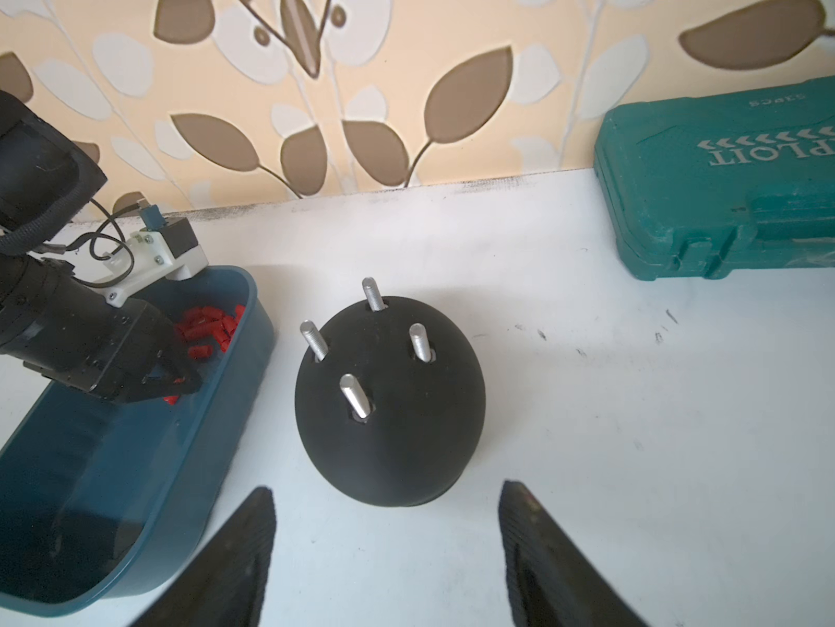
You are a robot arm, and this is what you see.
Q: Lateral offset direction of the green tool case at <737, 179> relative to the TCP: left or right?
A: right
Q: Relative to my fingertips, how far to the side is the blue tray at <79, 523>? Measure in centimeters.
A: 25.1 left
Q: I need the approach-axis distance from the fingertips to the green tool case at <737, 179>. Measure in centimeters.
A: 22.8
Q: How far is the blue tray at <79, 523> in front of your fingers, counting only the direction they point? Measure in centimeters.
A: 11.9
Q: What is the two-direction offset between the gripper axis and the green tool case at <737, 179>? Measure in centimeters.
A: 27.7 right and 4.9 up
